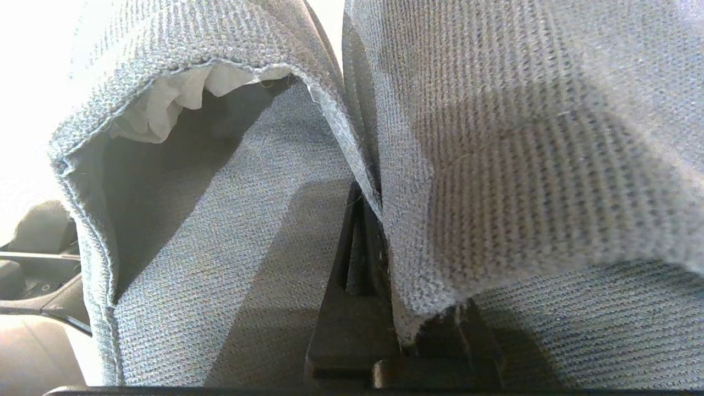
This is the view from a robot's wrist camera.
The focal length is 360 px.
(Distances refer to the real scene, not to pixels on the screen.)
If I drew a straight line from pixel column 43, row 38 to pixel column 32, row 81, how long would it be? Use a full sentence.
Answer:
The distance from pixel column 43, row 38 to pixel column 32, row 81 is 0.056 m.
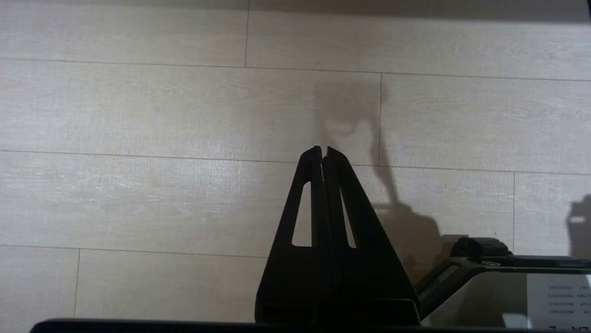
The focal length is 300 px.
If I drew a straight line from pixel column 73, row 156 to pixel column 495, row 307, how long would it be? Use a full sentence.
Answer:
The distance from pixel column 73, row 156 to pixel column 495, row 307 is 0.801 m.
